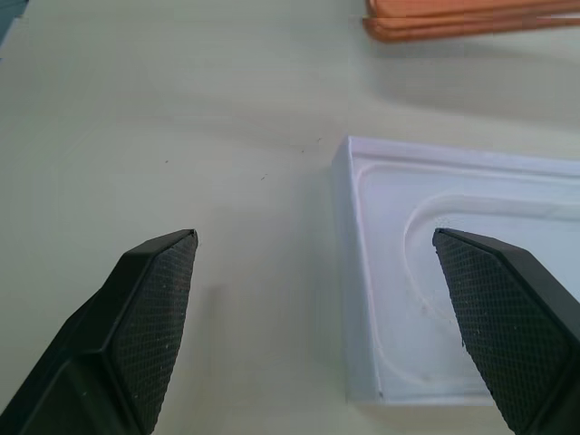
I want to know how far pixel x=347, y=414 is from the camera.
Approximately 11.1 cm.
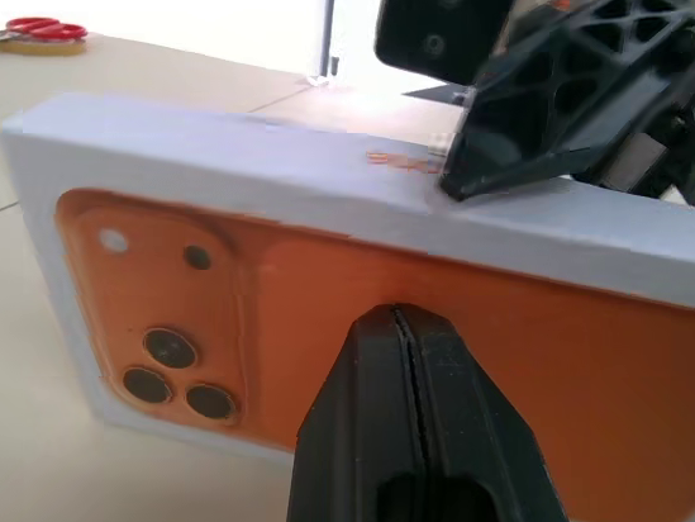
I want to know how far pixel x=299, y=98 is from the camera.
Approximately 58.6 cm.
